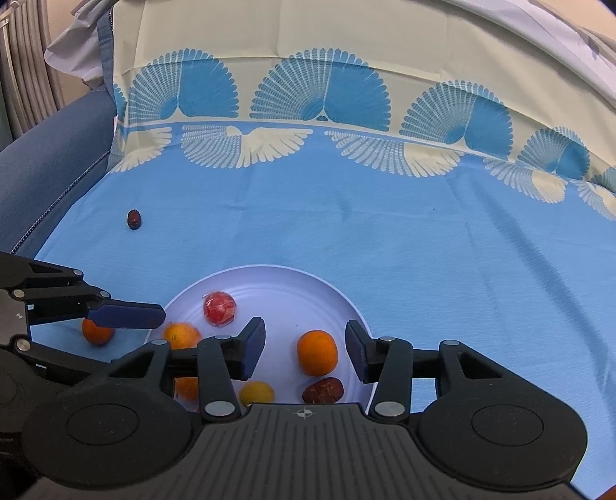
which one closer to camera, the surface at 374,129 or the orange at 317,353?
The orange at 317,353
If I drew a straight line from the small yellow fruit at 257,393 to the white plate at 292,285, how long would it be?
~12.0 cm
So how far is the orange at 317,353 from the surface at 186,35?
~62.6 cm
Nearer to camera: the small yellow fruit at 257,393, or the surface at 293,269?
The small yellow fruit at 257,393
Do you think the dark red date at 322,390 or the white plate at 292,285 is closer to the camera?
The dark red date
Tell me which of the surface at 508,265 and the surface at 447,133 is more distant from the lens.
The surface at 447,133
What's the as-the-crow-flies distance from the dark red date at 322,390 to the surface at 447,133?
~56.4 cm
